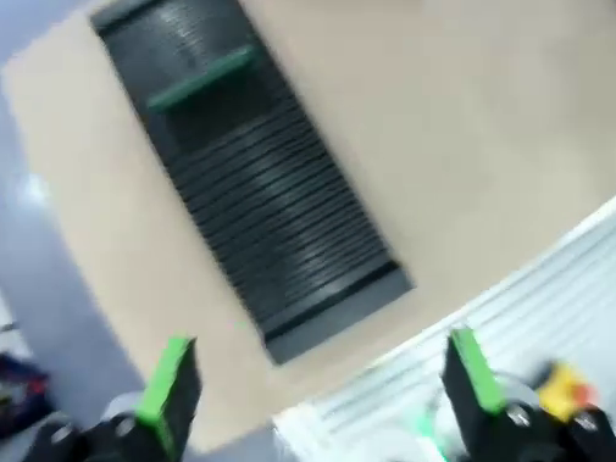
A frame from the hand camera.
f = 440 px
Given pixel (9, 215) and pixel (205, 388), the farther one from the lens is pixel (9, 215).
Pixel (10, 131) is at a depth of 137.7 cm.
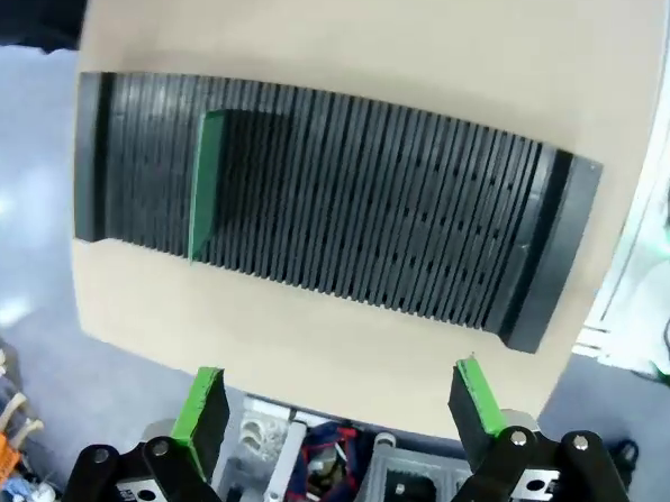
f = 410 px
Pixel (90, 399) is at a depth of 185.7 cm.
